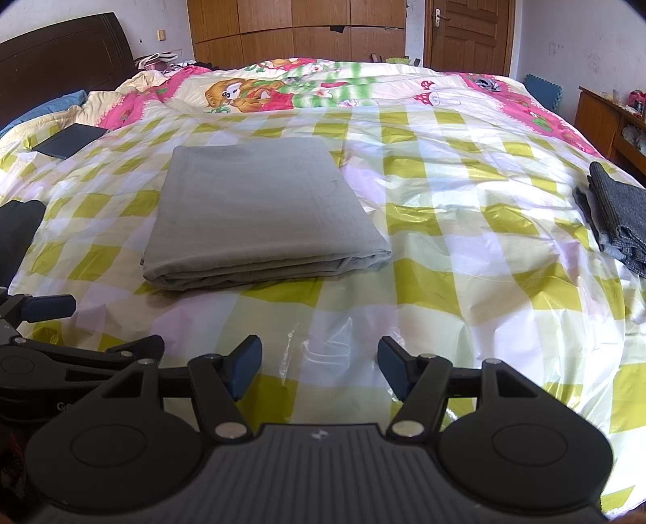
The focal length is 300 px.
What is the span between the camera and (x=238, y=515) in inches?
1.33

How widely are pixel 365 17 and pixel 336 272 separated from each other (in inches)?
91.09

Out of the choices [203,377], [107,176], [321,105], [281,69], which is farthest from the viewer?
[281,69]

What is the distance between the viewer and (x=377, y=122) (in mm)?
513

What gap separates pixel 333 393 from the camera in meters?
0.160

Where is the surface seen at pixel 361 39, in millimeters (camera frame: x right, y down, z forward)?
(326, -1701, 1745)

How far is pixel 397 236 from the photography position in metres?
0.275

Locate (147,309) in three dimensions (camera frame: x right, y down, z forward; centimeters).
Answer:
(-13.3, 3.2, 20.7)

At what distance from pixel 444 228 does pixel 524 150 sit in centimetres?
32.1

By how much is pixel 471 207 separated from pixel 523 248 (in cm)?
8.3

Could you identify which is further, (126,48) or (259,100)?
(126,48)

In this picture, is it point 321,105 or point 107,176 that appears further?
point 321,105

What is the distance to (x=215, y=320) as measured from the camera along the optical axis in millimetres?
191

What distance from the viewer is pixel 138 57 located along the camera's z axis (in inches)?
49.32

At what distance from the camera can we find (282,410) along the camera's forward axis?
154 mm

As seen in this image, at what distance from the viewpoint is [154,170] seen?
0.400 meters

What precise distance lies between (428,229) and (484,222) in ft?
0.218
